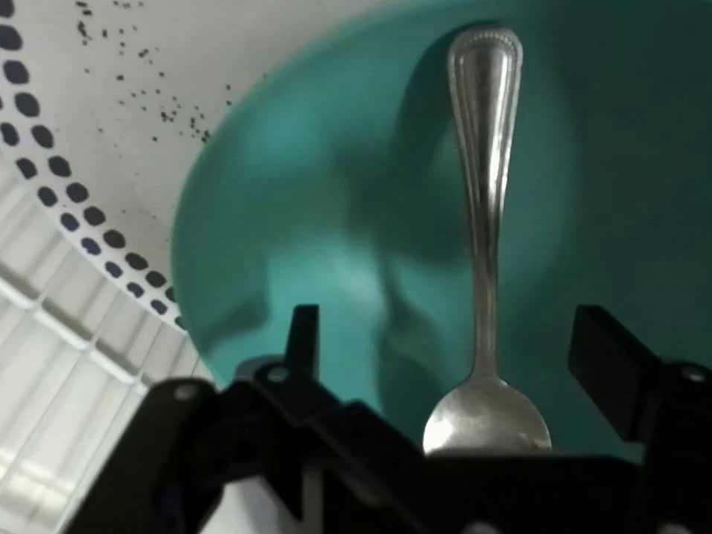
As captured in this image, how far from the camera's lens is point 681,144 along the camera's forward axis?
0.143 m

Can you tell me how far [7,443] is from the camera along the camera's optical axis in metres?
0.256

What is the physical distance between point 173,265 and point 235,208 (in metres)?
0.024

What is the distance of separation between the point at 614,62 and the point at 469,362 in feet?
0.371

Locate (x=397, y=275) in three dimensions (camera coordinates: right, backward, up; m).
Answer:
(0.015, -0.201, -0.003)

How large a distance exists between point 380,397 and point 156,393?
0.361ft

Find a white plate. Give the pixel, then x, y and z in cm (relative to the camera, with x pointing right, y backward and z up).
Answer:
(109, 170), at (-9.2, -20.0, 3.6)

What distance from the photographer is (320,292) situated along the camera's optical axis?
193 millimetres

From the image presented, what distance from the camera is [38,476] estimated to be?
26.4cm

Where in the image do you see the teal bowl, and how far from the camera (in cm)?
(309,208), 17.1 cm

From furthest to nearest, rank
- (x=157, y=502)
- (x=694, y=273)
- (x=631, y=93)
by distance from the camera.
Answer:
1. (x=694, y=273)
2. (x=631, y=93)
3. (x=157, y=502)

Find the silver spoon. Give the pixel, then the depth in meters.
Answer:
(484,237), 0.157 meters

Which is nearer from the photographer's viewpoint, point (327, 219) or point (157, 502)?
point (157, 502)

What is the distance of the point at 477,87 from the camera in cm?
14.0

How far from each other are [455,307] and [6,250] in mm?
226

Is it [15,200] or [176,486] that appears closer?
[176,486]

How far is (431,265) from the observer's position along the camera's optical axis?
19.9 cm

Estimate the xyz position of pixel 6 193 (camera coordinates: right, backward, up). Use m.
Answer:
(-0.179, -0.275, 0.038)

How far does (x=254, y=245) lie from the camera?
163 mm

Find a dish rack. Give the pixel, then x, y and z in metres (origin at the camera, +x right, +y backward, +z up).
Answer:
[61, 328], at (-0.158, -0.288, -0.033)

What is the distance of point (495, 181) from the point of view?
149 mm
